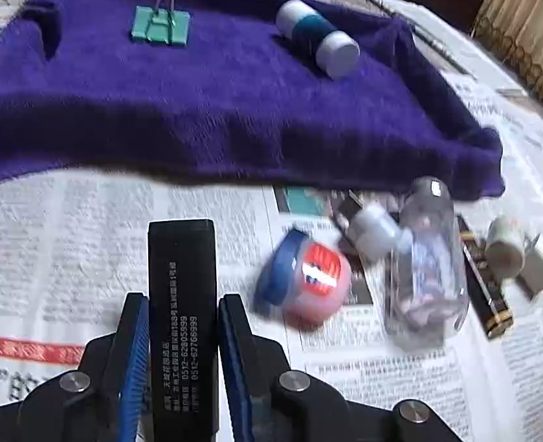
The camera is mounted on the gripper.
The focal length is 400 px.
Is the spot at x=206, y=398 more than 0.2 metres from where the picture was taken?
no
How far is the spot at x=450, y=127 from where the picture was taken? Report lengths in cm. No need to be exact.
approx. 30 centimetres
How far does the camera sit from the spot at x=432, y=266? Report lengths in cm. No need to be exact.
approx. 18 centimetres
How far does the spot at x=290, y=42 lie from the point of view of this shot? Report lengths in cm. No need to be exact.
approx. 32 centimetres
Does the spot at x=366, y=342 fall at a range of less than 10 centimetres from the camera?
no
